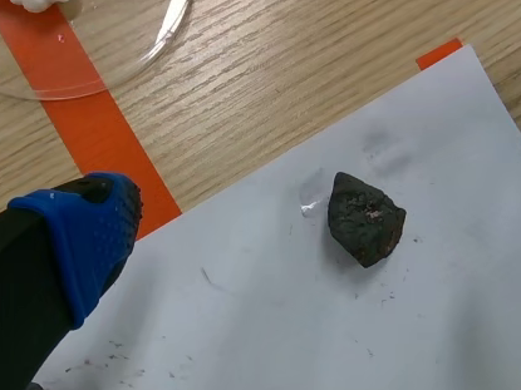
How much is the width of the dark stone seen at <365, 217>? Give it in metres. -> Maybe 0.025 metres.
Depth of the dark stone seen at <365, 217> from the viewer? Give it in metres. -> Roughly 0.141 metres from the viewpoint.
